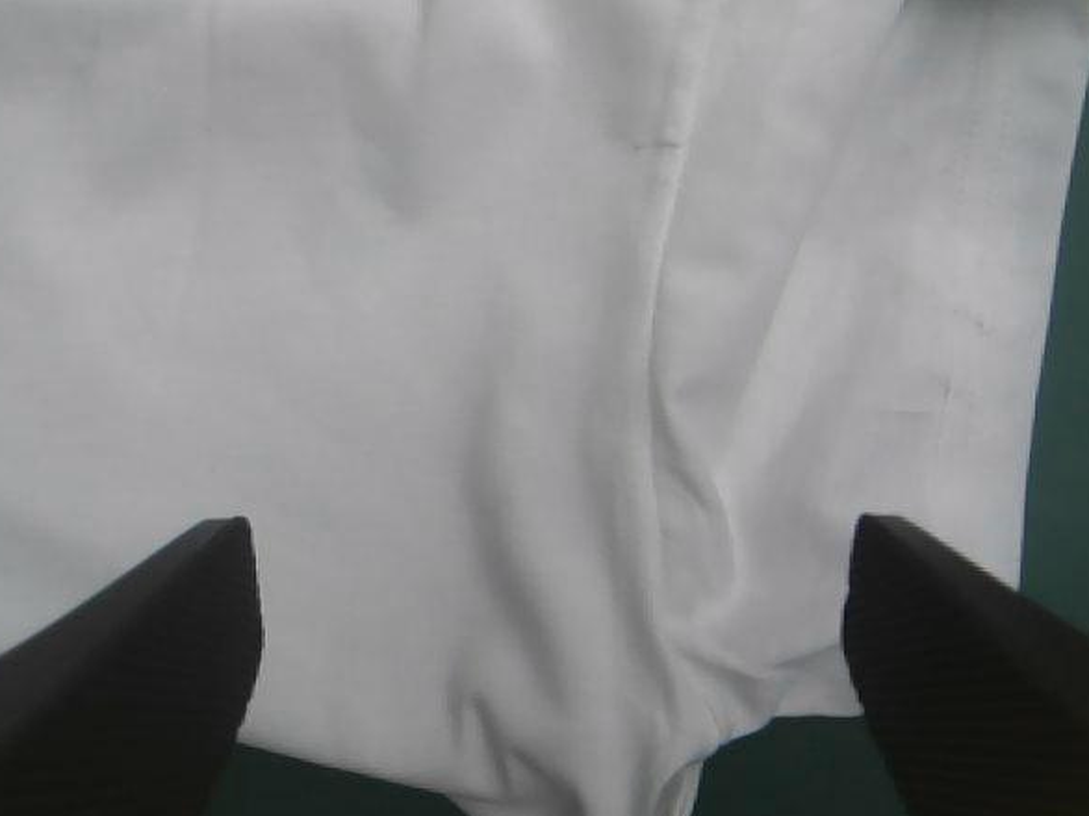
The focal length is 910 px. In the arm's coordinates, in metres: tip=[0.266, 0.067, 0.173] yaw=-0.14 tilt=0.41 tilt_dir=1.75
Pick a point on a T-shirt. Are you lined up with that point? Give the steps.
T-shirt: pixel (551, 273)
Going straight down, the gripper lands at: (594, 490)
Offset right in the picture ≈ -0.010 m
Offset up in the picture ≈ 0.051 m
Picture right, in the arm's axes = (cos(yaw), sin(yaw)) = (cos(-0.14), sin(-0.14)) = (0.990, -0.140)
Picture up, in the arm's axes = (-sin(yaw), cos(yaw)) = (0.140, 0.990)
Move = offset right × picture right + offset up × picture up = -0.010 × (0.990, -0.140) + 0.051 × (0.140, 0.990) = (-0.003, 0.052) m
New position = tip + move = (0.266, 0.067) + (-0.003, 0.052) = (0.263, 0.119) m
Length of the move = √((-0.003)² + 0.052²) = 0.052 m
Lined up (within 0.02 m)? 0.052 ≥ 0.02, so no
